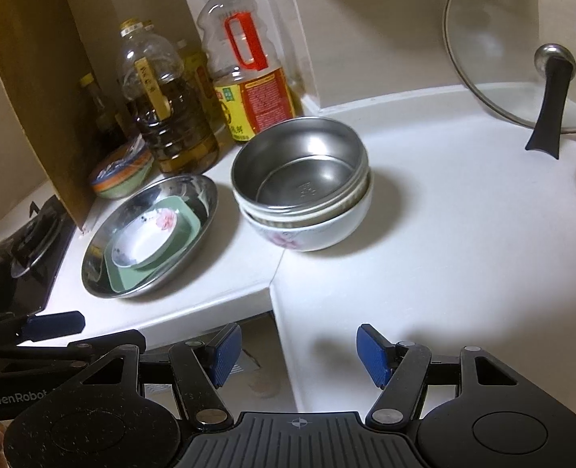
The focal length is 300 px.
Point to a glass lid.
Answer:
(541, 60)

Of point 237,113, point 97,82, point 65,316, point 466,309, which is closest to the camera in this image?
point 65,316

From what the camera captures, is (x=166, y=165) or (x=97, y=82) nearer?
(x=166, y=165)

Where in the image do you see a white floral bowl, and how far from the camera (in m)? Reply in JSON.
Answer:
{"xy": [320, 229], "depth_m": 0.231}

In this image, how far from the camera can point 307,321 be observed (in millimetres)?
245

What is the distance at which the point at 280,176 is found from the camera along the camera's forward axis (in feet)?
0.97

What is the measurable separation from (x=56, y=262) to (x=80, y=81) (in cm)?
38.4

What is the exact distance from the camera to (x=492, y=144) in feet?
1.18

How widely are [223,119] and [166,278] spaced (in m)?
0.36

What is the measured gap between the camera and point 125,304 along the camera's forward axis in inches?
12.31

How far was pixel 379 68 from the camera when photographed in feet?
1.21

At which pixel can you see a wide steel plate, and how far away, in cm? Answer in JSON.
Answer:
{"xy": [98, 277], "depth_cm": 32.9}

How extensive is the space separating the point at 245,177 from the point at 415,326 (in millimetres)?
194

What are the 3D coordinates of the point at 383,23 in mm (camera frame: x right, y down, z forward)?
(126, -290, 323)

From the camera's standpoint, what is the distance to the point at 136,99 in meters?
0.39

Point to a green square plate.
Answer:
[131, 279]

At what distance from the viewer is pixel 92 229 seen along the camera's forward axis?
0.47m

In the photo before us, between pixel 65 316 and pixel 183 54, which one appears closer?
pixel 65 316

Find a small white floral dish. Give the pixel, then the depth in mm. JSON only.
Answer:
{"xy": [143, 241], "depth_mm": 374}

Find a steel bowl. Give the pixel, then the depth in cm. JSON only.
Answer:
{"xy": [299, 165], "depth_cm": 29.5}

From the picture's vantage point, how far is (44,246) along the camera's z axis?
0.48 metres

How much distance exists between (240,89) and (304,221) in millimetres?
280

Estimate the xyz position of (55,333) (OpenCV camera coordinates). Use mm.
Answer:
(-174, 69, 164)
